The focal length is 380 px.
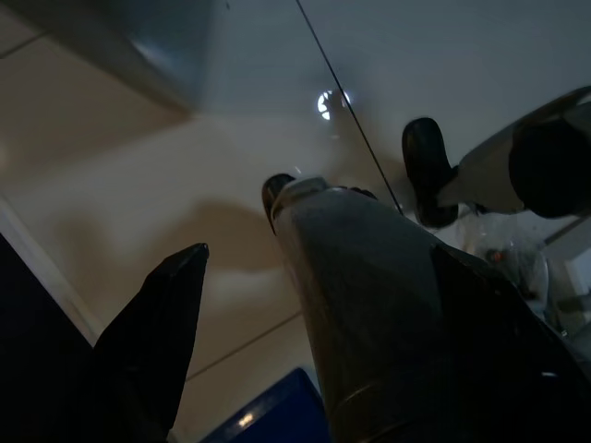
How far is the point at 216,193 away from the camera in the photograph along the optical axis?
599 mm

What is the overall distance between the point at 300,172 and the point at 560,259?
1.450ft

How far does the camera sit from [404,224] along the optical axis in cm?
18.6

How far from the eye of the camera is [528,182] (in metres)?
0.317

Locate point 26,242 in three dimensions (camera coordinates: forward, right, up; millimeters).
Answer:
(565, -411, -33)

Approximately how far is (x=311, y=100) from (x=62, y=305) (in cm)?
50.6

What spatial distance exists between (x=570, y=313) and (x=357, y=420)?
0.674 m

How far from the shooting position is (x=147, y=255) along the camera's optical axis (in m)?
0.598

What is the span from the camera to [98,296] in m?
0.593

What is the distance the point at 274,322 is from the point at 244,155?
0.284 meters

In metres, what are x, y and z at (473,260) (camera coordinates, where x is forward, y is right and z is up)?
(0.094, 0.044, -0.010)

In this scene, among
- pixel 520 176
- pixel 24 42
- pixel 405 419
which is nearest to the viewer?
pixel 405 419

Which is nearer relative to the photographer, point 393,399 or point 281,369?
point 393,399

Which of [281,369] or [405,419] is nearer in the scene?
[405,419]

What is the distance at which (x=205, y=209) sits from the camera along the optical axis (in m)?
0.601

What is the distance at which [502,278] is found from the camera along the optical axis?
8.5 centimetres

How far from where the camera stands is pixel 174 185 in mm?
588

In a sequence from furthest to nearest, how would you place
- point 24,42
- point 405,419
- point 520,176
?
point 24,42 → point 520,176 → point 405,419

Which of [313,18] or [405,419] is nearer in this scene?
[405,419]

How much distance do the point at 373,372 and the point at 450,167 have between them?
0.549m

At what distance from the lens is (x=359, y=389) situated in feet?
0.329

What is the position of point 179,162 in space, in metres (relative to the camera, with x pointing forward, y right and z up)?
(0.583, -0.185, 0.090)

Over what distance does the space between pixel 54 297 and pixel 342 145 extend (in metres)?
0.512
